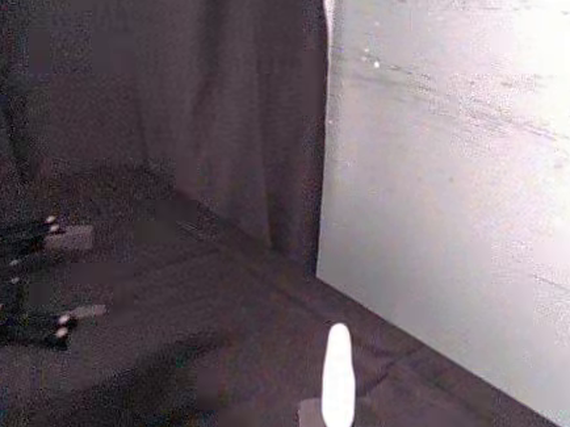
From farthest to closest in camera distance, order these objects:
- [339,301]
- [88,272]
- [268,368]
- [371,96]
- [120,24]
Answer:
[371,96], [120,24], [88,272], [339,301], [268,368]

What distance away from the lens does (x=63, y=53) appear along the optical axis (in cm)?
75.5

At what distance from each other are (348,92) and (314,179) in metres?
0.16

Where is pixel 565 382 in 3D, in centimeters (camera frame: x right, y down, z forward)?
(39.7, 24.0, 71.2)

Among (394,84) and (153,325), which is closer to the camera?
(153,325)

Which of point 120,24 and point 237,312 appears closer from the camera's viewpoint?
point 237,312

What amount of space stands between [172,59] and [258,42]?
5.44 inches

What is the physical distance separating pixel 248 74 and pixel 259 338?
509mm

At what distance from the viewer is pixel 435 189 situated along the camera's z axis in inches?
31.00

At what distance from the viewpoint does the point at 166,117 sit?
0.86m

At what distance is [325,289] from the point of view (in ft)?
1.84

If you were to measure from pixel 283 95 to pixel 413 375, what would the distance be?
558 millimetres

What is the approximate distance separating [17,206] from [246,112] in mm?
382

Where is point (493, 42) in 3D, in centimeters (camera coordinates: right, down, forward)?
(27.0, -22.1, 66.1)

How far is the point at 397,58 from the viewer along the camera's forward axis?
0.78 meters

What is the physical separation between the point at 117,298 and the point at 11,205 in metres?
0.30

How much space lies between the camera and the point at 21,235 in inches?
15.57

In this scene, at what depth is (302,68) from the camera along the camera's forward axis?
84.9cm

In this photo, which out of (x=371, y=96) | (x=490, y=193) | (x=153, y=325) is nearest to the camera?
(x=153, y=325)

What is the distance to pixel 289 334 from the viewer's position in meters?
0.50

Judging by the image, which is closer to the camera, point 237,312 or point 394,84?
point 237,312

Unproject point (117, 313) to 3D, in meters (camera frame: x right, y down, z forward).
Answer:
(-0.166, 0.099, 0.517)

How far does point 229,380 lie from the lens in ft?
1.45
